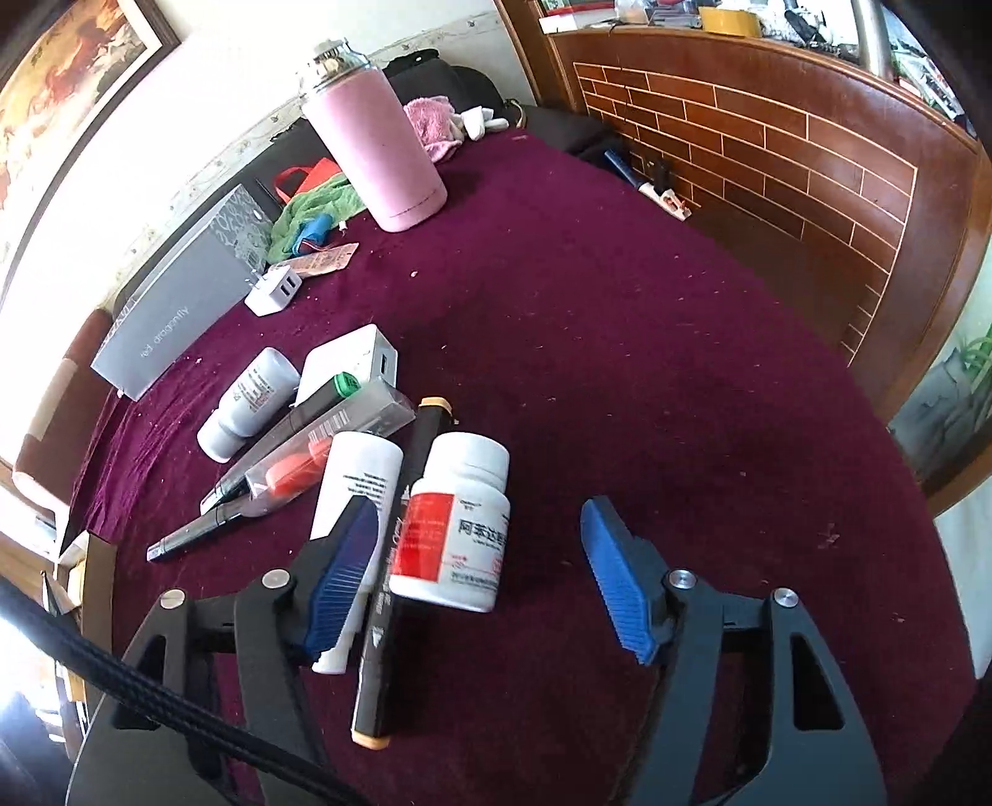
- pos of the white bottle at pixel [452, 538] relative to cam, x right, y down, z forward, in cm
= -0.7, 3.8, 10.8
